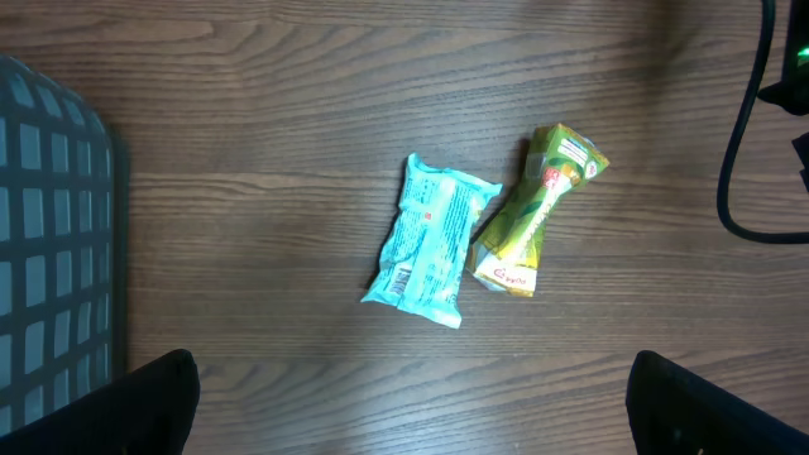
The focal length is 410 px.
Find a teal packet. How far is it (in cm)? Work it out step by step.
Position in the image: (445, 197)
Edge pixels: (410, 313), (456, 171)
Size in the image = sqrt((456 - 410)^2 + (313 - 171)^2) = 149 px
True size: about 12.1 cm
Distance from the camera = focal length * true size / size in the image = 410 * 12.1 / 149 = 33.3 cm
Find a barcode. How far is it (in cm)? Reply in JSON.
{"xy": [402, 273], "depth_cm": 32.9}
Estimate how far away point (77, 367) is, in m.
0.258
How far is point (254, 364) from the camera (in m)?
0.351
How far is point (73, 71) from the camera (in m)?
0.329
